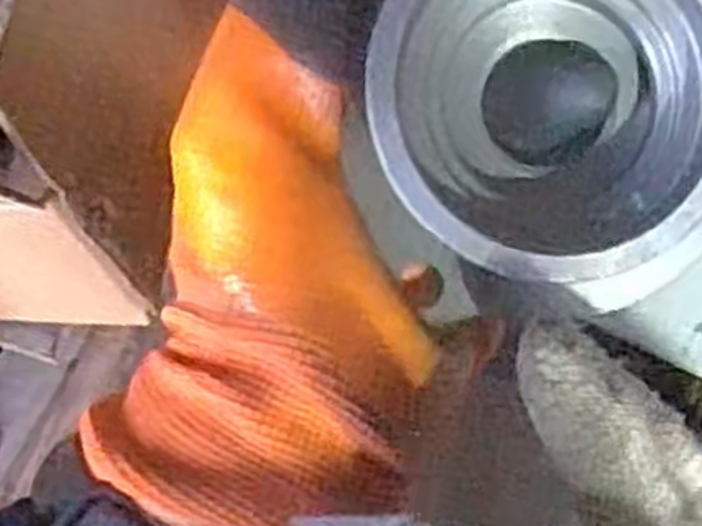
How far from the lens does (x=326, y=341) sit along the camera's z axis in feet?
0.787

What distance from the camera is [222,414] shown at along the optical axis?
0.787 feet

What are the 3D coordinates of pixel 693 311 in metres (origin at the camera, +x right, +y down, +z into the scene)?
(0.176, 0.025, 0.545)

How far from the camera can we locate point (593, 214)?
0.260 meters

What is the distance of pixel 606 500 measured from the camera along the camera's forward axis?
0.210 metres

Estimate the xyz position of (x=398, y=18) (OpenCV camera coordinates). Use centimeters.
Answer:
(1.1, -5.3, 24.2)

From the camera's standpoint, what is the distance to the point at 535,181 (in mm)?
265

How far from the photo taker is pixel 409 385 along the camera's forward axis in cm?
24.9

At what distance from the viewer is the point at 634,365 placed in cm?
54.2

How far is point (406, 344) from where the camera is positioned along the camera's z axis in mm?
248

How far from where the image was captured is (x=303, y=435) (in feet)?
0.794
